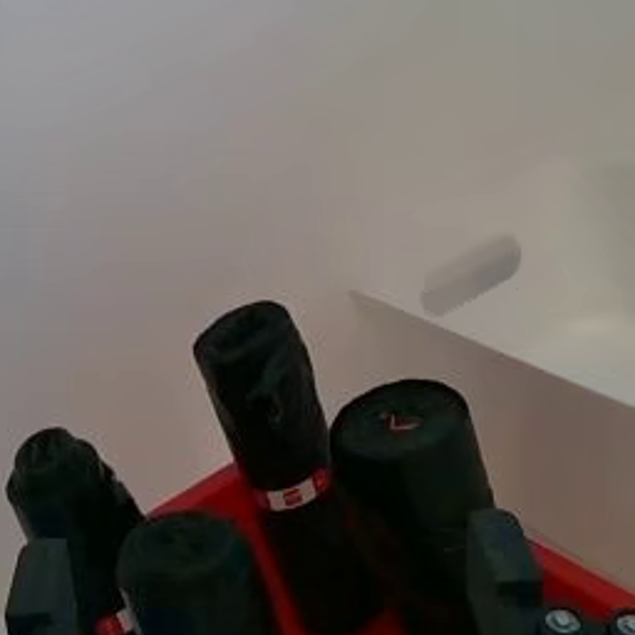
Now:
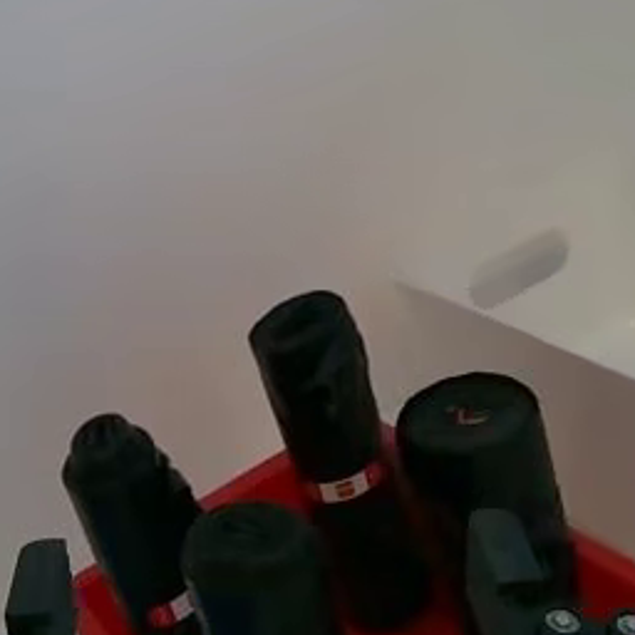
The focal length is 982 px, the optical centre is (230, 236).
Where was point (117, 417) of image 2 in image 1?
[62, 432]
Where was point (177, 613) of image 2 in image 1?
[124, 625]
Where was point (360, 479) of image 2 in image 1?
[308, 487]
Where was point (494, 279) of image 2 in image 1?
[448, 284]
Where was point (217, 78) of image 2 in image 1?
[165, 91]
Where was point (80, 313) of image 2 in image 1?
[33, 327]
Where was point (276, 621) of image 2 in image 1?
[208, 630]
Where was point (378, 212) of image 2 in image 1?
[330, 220]
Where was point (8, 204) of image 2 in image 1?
out of view
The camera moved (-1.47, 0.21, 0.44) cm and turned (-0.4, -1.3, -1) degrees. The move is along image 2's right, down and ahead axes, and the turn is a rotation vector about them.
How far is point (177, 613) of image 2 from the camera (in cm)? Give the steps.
Same point in image 1: (124, 625)
Lens distortion: small
Corrected for the turn = (124, 625) rotated by (0.4, 1.3, 1) degrees = (140, 615)
Shift in x = 140 − 177 = -37 px
Pixels from centre = 140 − 230 = -90 px
Depth = (focal length × move right − pixels from centre × move ahead) / shift = (982 × (-1.47) − (-90) × 0.44) / (-37) = (-1443.54 − (-39.6)) / (-37) = -1403.94 / (-37) = 37.9 cm
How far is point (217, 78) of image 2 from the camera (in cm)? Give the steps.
Same point in image 1: (165, 91)
Lens distortion: small
Corrected for the turn = (165, 91) rotated by (0.4, 1.3, 1) degrees = (190, 83)
Shift in x = 190 − 217 = -27 px
Pixels from centre = 190 − 230 = -40 px
Depth = (focal length × move right − pixels from centre × move ahead) / shift = (982 × (-1.47) − (-40) × 0.44) / (-27) = (-1443.54 − (-17.6)) / (-27) = -1425.94 / (-27) = 52.8 cm
